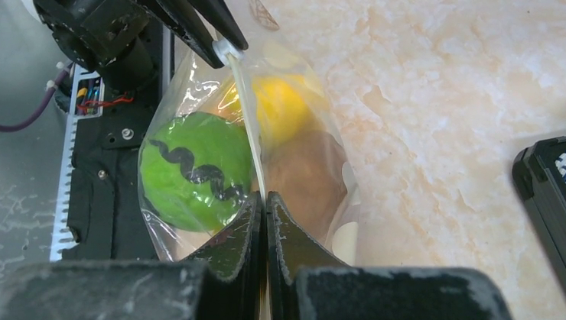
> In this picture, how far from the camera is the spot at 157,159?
approx. 200 millimeters
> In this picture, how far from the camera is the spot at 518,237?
approx. 337 millimeters
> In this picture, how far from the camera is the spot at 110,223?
approx. 348 millimeters
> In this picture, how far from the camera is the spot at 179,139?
approx. 201 millimeters
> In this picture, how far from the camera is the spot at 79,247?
approx. 340 millimeters
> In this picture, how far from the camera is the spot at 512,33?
approx. 423 millimeters
